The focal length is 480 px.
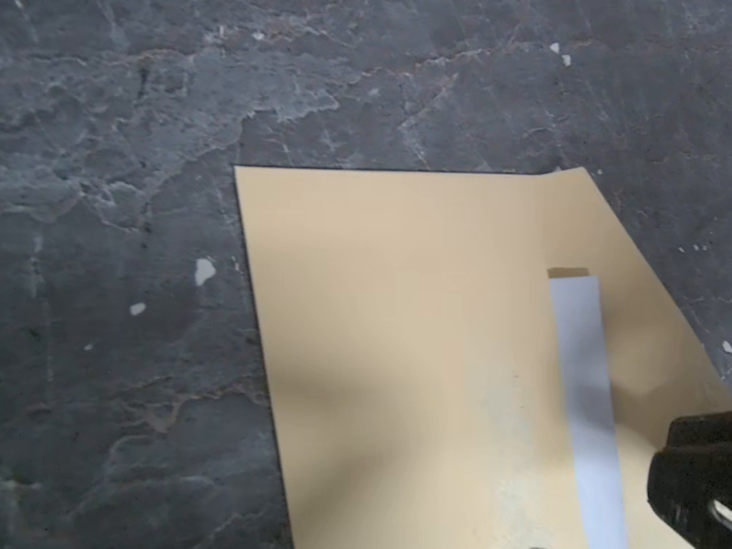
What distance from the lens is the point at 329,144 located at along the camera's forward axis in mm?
142

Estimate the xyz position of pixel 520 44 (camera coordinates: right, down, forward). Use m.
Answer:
(0.061, -0.084, 0.193)

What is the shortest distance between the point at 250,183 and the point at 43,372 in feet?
0.199

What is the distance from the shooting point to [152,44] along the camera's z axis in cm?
12.6

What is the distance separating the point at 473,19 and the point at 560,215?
0.075m

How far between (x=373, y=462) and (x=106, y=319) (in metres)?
0.071

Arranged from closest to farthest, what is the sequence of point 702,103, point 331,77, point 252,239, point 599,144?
point 252,239
point 331,77
point 599,144
point 702,103

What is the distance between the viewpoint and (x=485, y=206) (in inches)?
6.46

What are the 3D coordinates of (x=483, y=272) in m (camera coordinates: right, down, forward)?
(0.039, -0.001, 0.157)

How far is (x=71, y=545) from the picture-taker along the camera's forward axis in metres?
0.094

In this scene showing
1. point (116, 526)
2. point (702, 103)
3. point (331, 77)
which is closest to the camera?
point (116, 526)

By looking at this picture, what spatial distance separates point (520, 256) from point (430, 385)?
0.189ft

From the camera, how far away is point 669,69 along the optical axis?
246 mm

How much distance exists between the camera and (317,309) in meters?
0.128

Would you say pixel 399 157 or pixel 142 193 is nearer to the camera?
pixel 142 193

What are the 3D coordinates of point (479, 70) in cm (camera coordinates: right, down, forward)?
(4.2, -6.9, 17.8)

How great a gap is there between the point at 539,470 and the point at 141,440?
11.6 centimetres

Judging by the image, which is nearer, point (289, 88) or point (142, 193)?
point (142, 193)

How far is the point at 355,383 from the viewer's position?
12.8cm

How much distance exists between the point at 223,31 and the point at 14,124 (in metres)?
0.055

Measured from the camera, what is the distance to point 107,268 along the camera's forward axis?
109 millimetres

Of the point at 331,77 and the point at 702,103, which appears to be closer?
the point at 331,77

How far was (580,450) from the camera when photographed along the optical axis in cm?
15.8
